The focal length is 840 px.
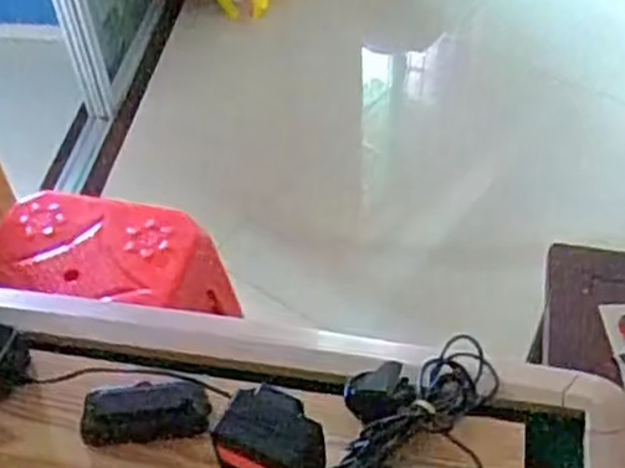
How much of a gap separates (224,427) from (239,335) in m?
0.162

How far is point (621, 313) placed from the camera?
3.779 feet

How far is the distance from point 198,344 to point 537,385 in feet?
0.997

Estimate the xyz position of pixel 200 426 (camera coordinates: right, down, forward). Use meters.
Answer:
(-0.094, 0.163, 0.696)

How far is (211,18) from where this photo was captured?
2381mm

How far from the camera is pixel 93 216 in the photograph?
1.130 m

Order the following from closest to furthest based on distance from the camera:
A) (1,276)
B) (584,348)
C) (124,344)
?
(124,344), (1,276), (584,348)

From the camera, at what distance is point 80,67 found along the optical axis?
90.84 inches

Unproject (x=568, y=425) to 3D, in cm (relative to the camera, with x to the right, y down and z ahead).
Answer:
(21.3, 16.0, 70.4)

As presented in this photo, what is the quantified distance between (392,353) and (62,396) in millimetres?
295

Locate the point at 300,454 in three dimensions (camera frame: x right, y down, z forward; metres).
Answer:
(-0.010, 0.169, 0.633)

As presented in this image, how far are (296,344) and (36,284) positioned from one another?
18.43 inches

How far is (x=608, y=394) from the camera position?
727mm

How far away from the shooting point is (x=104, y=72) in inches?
91.57

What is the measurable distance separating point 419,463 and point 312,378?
0.138 m

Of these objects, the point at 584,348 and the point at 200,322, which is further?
the point at 584,348

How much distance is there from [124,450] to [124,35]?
1839mm

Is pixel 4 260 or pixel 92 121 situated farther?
pixel 92 121

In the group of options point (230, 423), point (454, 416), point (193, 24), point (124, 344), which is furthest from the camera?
point (193, 24)

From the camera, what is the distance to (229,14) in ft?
8.156

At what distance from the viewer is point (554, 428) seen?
0.703m

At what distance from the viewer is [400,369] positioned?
73.1 cm

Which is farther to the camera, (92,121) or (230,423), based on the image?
(92,121)
